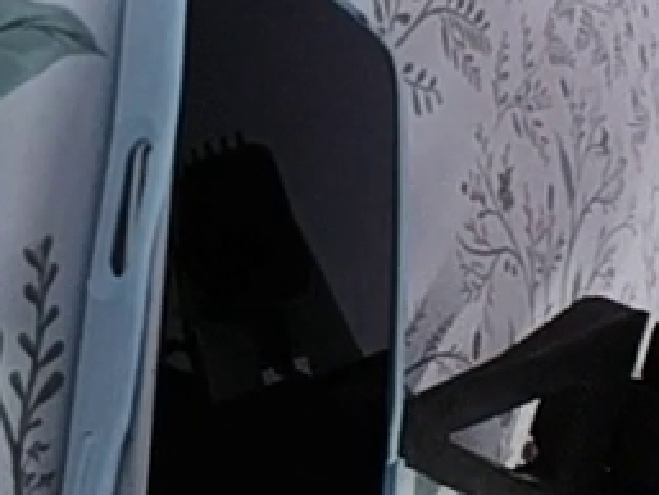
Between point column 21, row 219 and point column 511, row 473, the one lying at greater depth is point column 511, row 473.
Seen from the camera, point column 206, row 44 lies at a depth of 12.9 centimeters.
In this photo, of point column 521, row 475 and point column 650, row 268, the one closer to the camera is point column 521, row 475.
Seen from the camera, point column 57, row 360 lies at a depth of 11.9 centimeters.
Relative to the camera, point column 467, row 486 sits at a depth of 21.2 centimeters.
